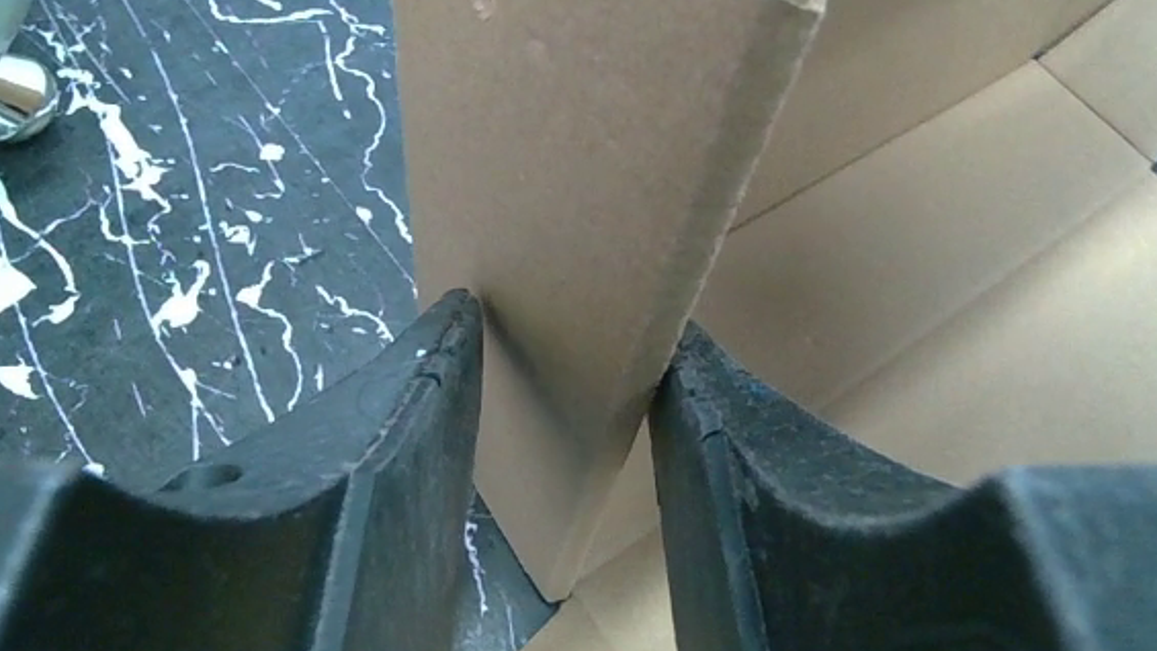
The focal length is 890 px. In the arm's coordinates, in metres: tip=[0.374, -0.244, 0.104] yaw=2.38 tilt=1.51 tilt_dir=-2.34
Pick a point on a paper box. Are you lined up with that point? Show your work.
Paper box: at (603, 60)
Spot straight below the gripper: (559, 316)
Offset right in the picture ≈ -0.004 m
Offset up in the picture ≈ -0.009 m (as if seen from straight overhead; perspective puts the point's pixel above the landing spot)
Picture right, in the arm's axes = (cos(yaw), sin(yaw)) = (cos(2.38), sin(2.38)) = (-0.724, 0.690)
Picture up, in the arm's axes = (-sin(yaw), cos(yaw)) = (-0.690, -0.724)
Move = offset right × picture right + offset up × picture up = -0.004 × (-0.724, 0.690) + (-0.009) × (-0.690, -0.724) = (0.009, 0.004) m
New position = tip + move = (0.374, -0.244) + (0.009, 0.004) = (0.383, -0.240) m
Distance to move = √(0.009² + 0.004²) = 0.010 m
Lined up (within 0.02 m)? 0.010 < 0.02, so yes
